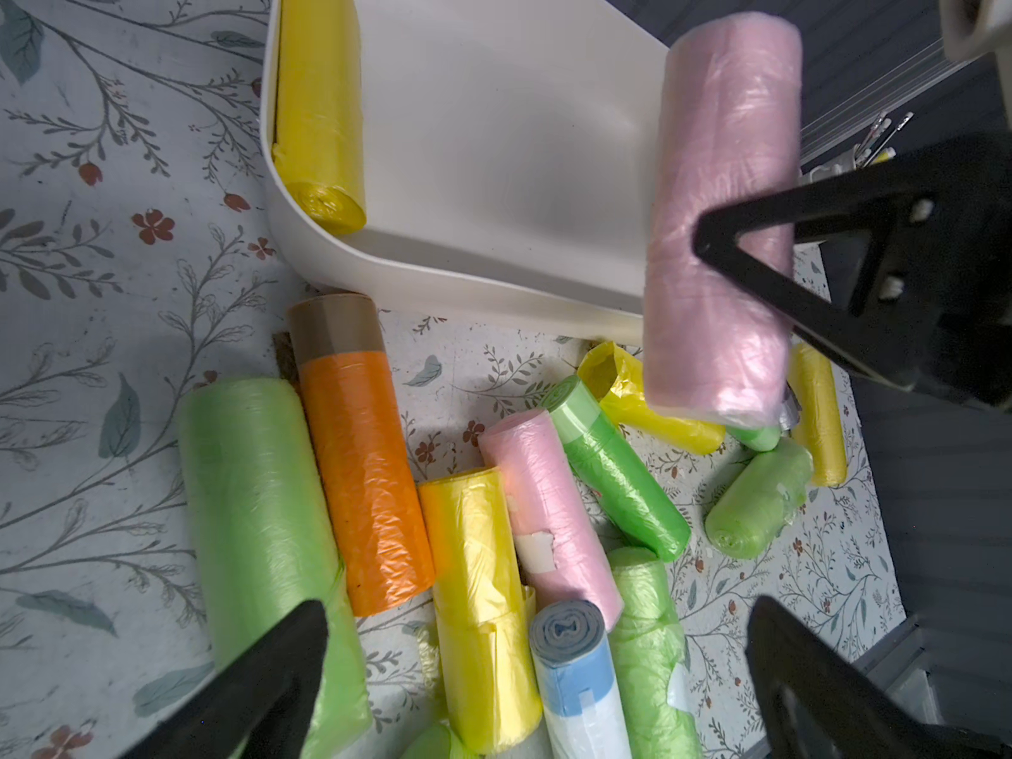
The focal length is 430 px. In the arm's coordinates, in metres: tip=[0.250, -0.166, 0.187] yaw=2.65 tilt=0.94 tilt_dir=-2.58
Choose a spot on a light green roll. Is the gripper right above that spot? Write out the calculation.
Light green roll: pixel (270, 562)
Spot straight below the gripper: (376, 569)
Gap right in the picture ≈ -0.044 m
Gap up in the picture ≈ 0.006 m
Picture right, in the arm's axes = (cos(yaw), sin(yaw)) = (cos(2.65), sin(2.65)) = (-0.882, 0.472)
Picture up, in the arm's axes = (-sin(yaw), cos(yaw)) = (-0.472, -0.882)
Move = gap right × picture right + gap up × picture up = -0.044 × (-0.882, 0.472) + 0.006 × (-0.472, -0.882) = (0.036, -0.026) m
Goal = tip + move = (0.250, -0.166) + (0.036, -0.026) = (0.286, -0.192) m
Distance to move = √(0.036² + (-0.026)²) = 0.044 m
Lined up (within 0.02 m)? 0.044 ≥ 0.02, so no
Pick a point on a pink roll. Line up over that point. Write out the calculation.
Pink roll: pixel (717, 341)
Spot straight below the gripper: (376, 569)
Gap right in the picture ≈ 0.078 m
Gap up in the picture ≈ 0.079 m
Picture right, in the arm's axes = (cos(yaw), sin(yaw)) = (cos(2.65), sin(2.65)) = (-0.882, 0.472)
Picture up, in the arm's axes = (-sin(yaw), cos(yaw)) = (-0.472, -0.882)
Move = gap right × picture right + gap up × picture up = 0.078 × (-0.882, 0.472) + 0.079 × (-0.472, -0.882) = (-0.106, -0.033) m
Goal = tip + move = (0.250, -0.166) + (-0.106, -0.033) = (0.144, -0.199) m
Distance to move = √((-0.106)² + (-0.033)²) = 0.111 m
Already lined up (within 0.02 m)? 0.111 ≥ 0.02, so no
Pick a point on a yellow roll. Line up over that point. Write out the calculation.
Yellow roll: pixel (481, 602)
Spot straight below the gripper: (376, 569)
Gap right in the picture ≈ 0.053 m
Gap up in the picture ≈ -0.017 m
Picture right, in the arm's axes = (cos(yaw), sin(yaw)) = (cos(2.65), sin(2.65)) = (-0.882, 0.472)
Picture up, in the arm's axes = (-sin(yaw), cos(yaw)) = (-0.472, -0.882)
Move = gap right × picture right + gap up × picture up = 0.053 × (-0.882, 0.472) + (-0.017) × (-0.472, -0.882) = (-0.039, 0.040) m
Goal = tip + move = (0.250, -0.166) + (-0.039, 0.040) = (0.211, -0.126) m
Distance to move = √((-0.039)² + 0.040²) = 0.056 m
Already lined up (within 0.02 m)? 0.056 ≥ 0.02, so no
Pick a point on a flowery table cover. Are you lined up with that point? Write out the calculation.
Flowery table cover: pixel (114, 286)
Spot straight below the gripper: (376, 569)
Gap right in the picture ≈ -0.123 m
Gap up in the picture ≈ 0.118 m
Picture right, in the arm's axes = (cos(yaw), sin(yaw)) = (cos(2.65), sin(2.65)) = (-0.882, 0.472)
Picture up, in the arm's axes = (-sin(yaw), cos(yaw)) = (-0.472, -0.882)
Move = gap right × picture right + gap up × picture up = -0.123 × (-0.882, 0.472) + 0.118 × (-0.472, -0.882) = (0.053, -0.162) m
Goal = tip + move = (0.250, -0.166) + (0.053, -0.162) = (0.303, -0.328) m
Distance to move = √(0.053² + (-0.162)²) = 0.170 m
Lined up (within 0.02 m)? 0.170 ≥ 0.02, so no
